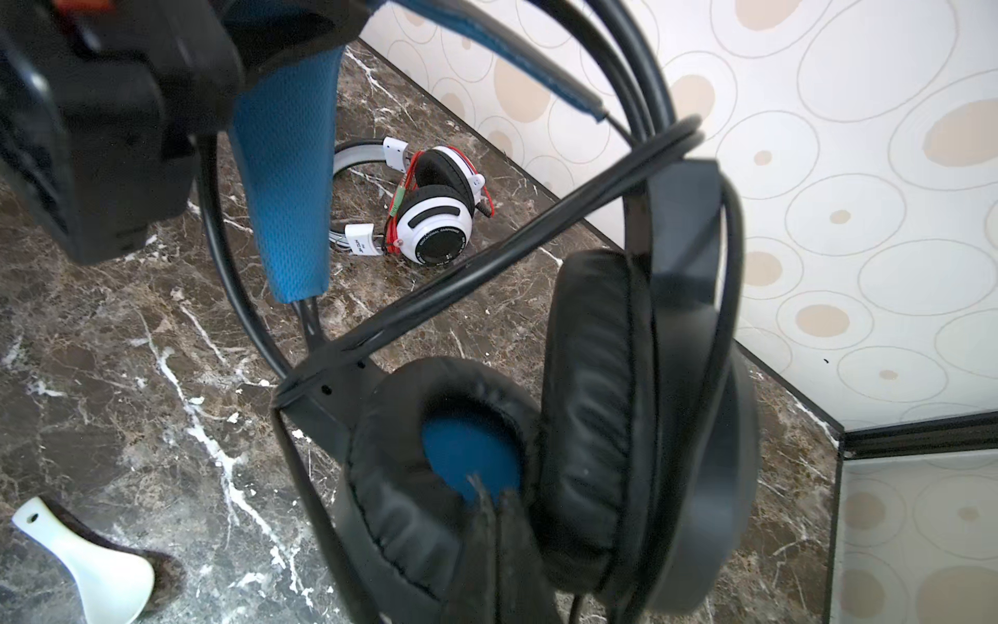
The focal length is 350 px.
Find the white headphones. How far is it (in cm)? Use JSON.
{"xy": [438, 200], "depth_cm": 40.7}
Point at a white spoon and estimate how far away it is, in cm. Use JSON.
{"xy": [112, 575], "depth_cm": 27.8}
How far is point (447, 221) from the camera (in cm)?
41.2
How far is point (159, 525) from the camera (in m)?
0.304
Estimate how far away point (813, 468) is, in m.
0.505
